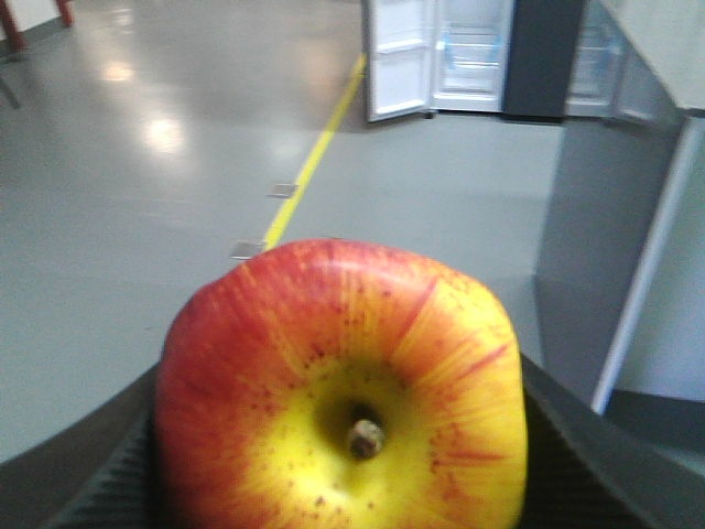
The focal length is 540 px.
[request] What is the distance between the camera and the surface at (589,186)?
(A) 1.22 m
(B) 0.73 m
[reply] A
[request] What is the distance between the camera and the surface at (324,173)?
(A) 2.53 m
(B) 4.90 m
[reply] A
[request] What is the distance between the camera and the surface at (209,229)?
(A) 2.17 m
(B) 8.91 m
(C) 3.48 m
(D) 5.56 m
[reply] A
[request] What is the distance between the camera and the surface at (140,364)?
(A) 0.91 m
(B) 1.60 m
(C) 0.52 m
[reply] B
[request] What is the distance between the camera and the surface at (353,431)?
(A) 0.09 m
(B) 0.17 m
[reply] A
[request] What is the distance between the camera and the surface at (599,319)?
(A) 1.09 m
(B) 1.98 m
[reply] A
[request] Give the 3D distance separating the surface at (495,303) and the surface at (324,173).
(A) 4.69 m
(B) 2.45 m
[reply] B
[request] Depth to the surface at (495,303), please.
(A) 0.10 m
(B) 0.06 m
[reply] A
